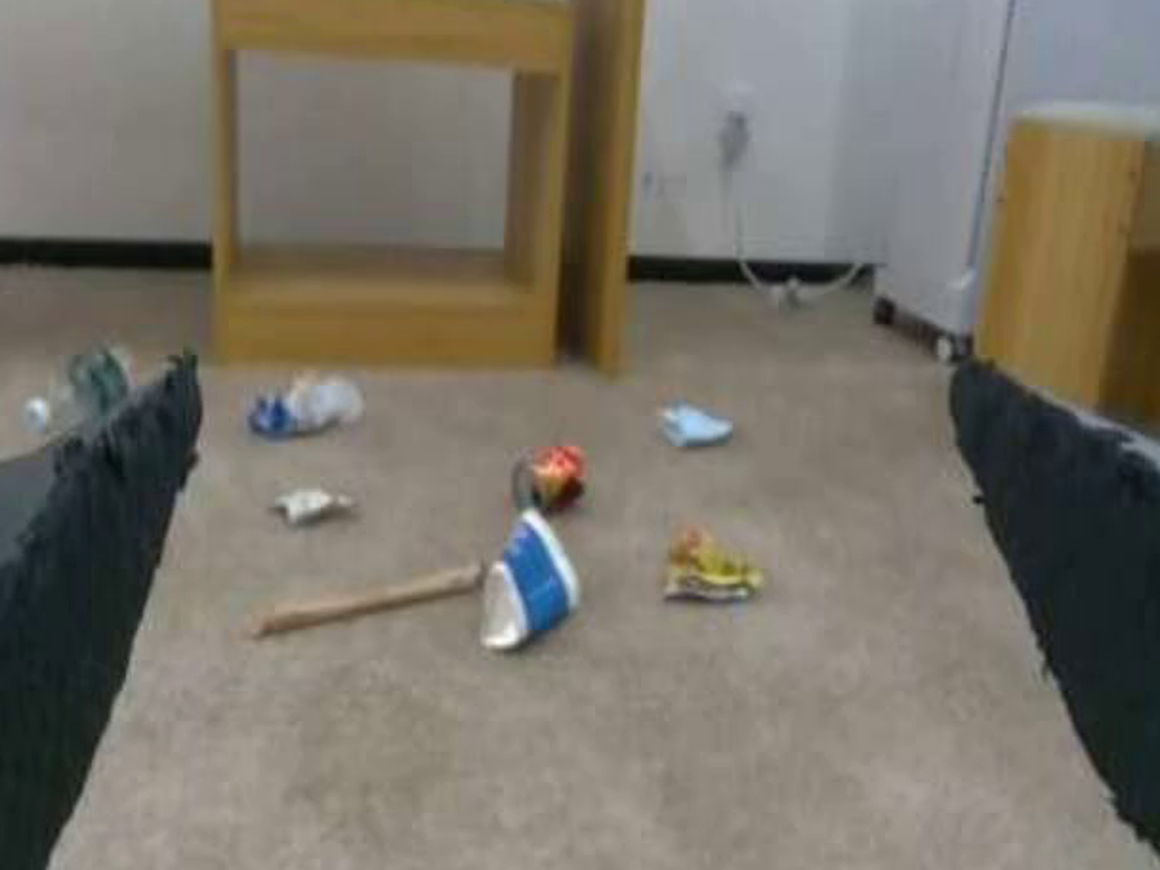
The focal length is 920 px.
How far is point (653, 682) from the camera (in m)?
0.875
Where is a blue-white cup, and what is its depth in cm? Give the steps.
Position in the image: (533, 588)
Opposite edges: (494, 650), (560, 542)
Size in the image = sqrt((560 - 494)^2 + (650 - 542)^2) = 127 px
Actual size ≈ 12.1 cm
Depth = focal length * actual size / size in the image = 920 * 12.1 / 127 = 87.7 cm
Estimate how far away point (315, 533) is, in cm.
106.4
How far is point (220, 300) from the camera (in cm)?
149.2
